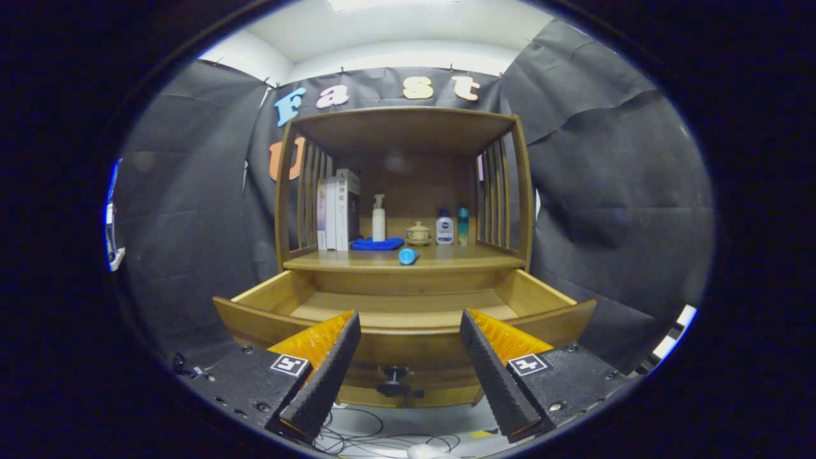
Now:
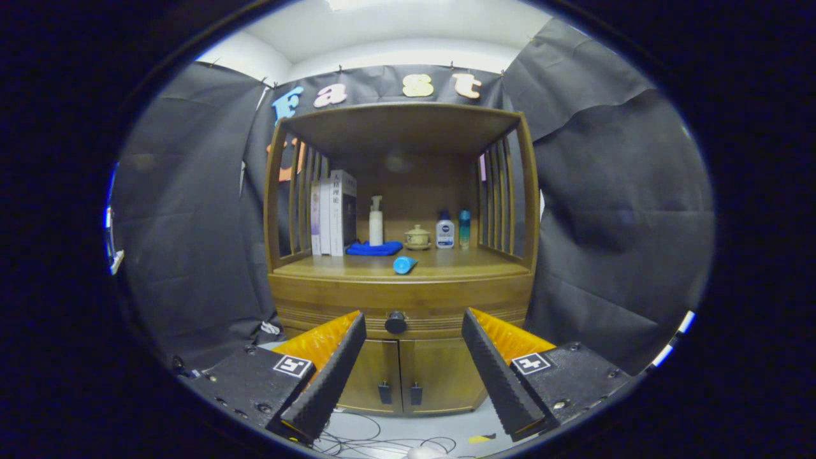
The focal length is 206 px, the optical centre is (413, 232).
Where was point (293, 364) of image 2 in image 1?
on the gripper
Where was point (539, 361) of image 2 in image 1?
on the gripper
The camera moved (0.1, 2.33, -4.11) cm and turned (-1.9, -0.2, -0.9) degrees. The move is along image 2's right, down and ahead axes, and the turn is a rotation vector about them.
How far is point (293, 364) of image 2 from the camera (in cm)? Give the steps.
In image 1: it moves with the camera, so can't triangulate
Depth by eye ≈ 5.8 cm
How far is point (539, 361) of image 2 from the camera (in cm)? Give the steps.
In image 1: it moves with the camera, so can't triangulate
Depth by eye ≈ 6.0 cm
